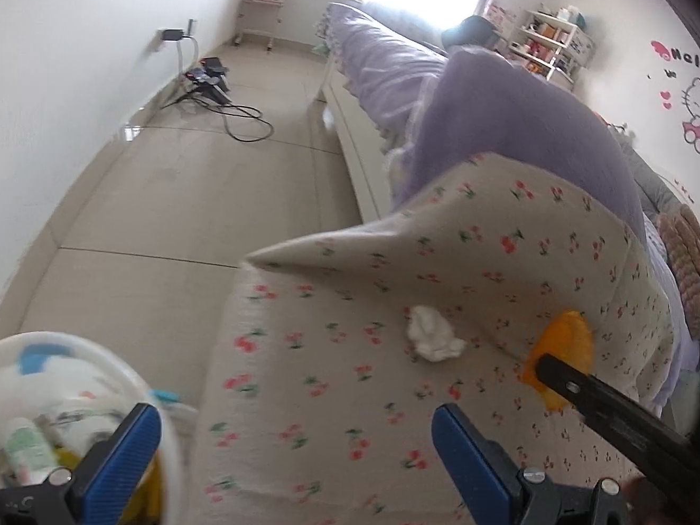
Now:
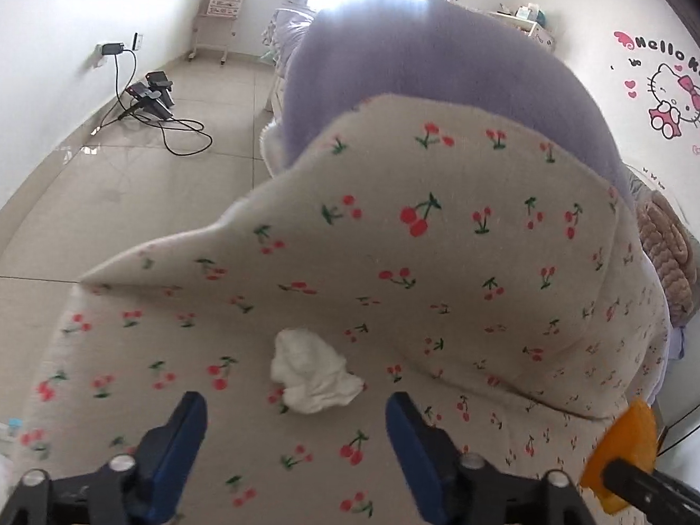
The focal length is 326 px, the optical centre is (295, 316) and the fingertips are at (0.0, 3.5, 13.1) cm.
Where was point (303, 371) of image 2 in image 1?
[429, 333]
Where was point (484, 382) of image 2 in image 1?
[531, 354]
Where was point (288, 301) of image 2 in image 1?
[414, 286]
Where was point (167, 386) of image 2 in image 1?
[341, 341]
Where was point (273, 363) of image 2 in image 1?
[411, 327]
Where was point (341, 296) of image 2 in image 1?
[454, 285]
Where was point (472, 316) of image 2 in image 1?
[530, 305]
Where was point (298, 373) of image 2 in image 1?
[426, 335]
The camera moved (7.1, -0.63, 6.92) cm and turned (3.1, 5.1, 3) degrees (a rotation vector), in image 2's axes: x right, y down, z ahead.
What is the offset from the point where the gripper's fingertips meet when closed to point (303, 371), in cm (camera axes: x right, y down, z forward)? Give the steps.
Same point in image 1: (429, 333)
Lens distortion: too large to triangulate
Estimated depth: about 14.5 cm
Right of the camera = (x - centre x) * depth / focal length = (303 - 295) * 14.5 / 326 = 0.4 cm
Down from the camera = (y - centre y) * depth / focal length = (371 - 316) * 14.5 / 326 = 2.4 cm
From the fingertips = (right, down, depth) - fingertips = (0.4, 2.4, 14.5) - (0.0, 3.5, 13.1) = (0.4, -1.1, 1.4) cm
Would the fingertips close on that exact spot? no
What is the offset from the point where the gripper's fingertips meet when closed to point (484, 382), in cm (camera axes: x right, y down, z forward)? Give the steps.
Same point in image 1: (531, 354)
Lens distortion: too large to triangulate
Estimated depth: about 18.9 cm
Right of the camera: about 12.8 cm
Down from the camera: about 4.4 cm
From the fingertips = (right, down, depth) - fingertips = (12.8, 4.4, 18.9) - (0.0, 3.5, 13.1) = (12.8, 0.9, 5.8) cm
Would the fingertips close on that exact spot? no
